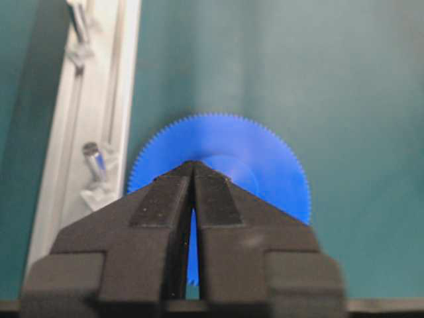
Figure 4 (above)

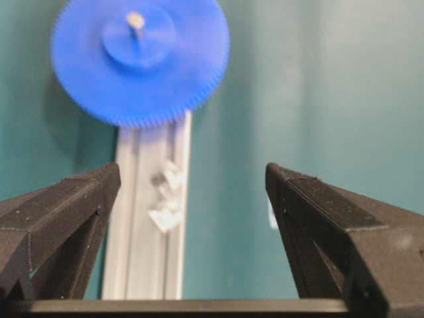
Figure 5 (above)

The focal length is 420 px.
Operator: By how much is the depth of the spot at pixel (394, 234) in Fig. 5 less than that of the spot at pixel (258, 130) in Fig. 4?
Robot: 29.4 centimeters
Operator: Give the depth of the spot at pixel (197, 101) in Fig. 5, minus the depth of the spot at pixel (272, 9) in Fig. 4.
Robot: -9.3 centimeters
